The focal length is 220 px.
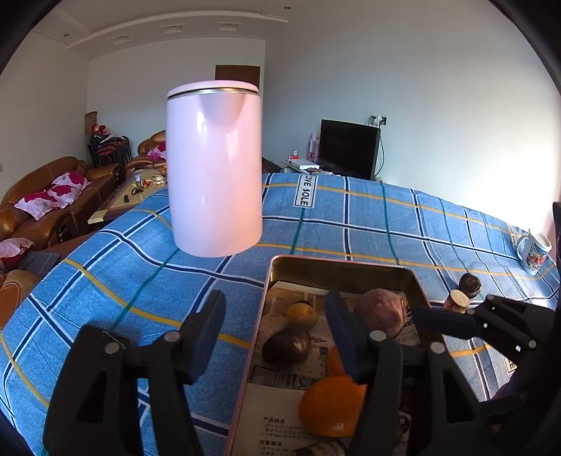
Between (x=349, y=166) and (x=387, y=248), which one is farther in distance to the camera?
(x=349, y=166)

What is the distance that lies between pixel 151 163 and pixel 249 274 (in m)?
3.13

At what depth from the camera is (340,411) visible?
92mm

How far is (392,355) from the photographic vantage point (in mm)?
61

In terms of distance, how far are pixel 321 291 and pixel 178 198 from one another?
0.20 metres

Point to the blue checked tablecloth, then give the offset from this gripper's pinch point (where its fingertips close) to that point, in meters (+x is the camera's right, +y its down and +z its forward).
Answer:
(386, 225), offset (0.201, -0.062, 0.217)

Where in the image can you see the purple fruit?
(380, 310)

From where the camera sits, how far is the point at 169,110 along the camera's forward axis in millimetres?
192

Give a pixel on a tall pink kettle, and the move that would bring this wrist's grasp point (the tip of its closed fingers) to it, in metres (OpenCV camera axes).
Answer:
(214, 168), offset (-0.066, -0.114, 0.091)

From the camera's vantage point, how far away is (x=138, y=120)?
2.85 m

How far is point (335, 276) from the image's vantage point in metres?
0.21

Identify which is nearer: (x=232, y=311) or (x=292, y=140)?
(x=232, y=311)

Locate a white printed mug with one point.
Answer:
(535, 251)

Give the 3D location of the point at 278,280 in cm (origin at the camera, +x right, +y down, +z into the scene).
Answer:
(0.4, 4.3, 22.3)

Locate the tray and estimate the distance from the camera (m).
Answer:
(337, 270), 0.206 m

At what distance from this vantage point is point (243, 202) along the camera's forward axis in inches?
10.38

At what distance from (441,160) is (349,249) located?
53.14 inches

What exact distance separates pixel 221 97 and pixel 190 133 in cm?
5.1

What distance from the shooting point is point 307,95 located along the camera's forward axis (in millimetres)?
2287

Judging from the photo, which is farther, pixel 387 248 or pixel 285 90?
pixel 285 90

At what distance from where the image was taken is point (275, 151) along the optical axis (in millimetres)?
3530

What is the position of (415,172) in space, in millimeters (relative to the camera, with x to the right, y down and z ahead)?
(1022, -494, 1257)
